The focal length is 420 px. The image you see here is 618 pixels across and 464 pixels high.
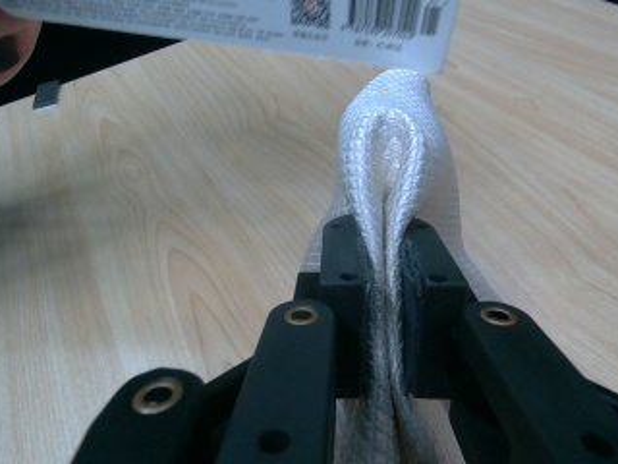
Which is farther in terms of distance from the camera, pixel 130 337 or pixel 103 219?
pixel 103 219

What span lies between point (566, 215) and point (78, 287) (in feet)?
0.97

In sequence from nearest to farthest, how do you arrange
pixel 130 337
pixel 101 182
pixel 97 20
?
pixel 97 20, pixel 130 337, pixel 101 182

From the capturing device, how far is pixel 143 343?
0.23 metres

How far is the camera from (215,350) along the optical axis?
0.22 meters

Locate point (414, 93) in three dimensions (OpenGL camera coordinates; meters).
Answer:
(0.035, 0.046, -0.137)

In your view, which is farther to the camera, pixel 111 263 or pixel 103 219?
pixel 103 219

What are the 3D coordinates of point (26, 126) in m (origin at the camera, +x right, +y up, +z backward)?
(-0.252, 0.094, -0.388)

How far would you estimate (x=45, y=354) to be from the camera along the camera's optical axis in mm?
231

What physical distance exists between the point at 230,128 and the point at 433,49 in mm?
230

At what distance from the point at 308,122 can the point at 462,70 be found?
0.14 meters

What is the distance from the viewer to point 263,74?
39.4cm

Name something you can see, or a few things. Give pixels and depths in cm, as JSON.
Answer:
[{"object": "cloth", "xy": [389, 153], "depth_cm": 11.2}]

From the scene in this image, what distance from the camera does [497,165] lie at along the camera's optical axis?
0.28 m

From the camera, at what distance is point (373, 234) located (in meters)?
0.09

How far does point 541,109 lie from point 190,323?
0.954 feet

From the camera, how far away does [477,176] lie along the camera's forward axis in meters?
0.27

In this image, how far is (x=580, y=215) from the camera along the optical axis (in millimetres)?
239
